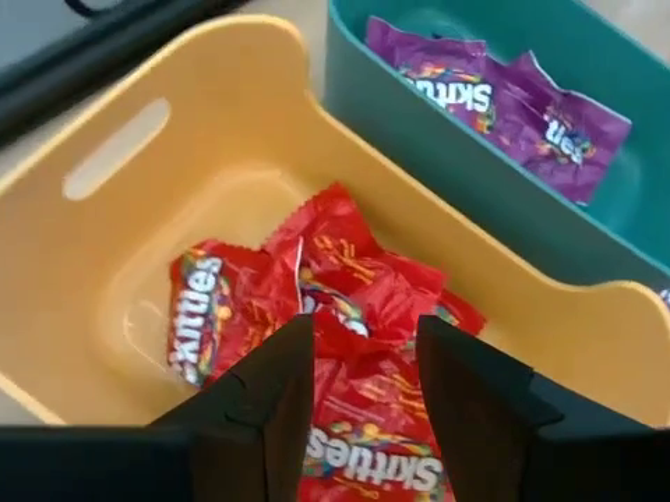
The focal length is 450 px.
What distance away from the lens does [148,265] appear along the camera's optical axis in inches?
7.60

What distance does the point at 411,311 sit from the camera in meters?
0.174

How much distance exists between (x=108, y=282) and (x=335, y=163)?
106mm

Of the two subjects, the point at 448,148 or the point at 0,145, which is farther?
the point at 0,145

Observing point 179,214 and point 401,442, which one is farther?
point 179,214

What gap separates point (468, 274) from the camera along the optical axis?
7.91 inches

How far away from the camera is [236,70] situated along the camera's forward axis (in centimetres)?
16.8

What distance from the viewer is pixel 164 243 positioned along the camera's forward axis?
0.645ft

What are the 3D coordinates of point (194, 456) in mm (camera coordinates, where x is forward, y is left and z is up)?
(36, 11, -17)

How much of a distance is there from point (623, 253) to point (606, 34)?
5.69 inches

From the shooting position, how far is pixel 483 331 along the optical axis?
21.5 cm

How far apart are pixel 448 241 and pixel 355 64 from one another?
0.081 metres

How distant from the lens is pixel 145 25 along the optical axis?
217mm

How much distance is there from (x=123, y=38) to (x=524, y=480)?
0.782 feet

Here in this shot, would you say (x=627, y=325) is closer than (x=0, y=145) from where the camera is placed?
Yes

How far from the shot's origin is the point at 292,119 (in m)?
0.189

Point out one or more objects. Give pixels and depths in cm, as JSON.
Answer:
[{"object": "orange bin", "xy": [49, 265], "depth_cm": 14.6}, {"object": "red candy packet", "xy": [363, 417], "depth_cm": 17.2}]

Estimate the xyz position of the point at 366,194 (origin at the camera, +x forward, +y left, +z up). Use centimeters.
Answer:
(20.0, -1.4, 2.5)
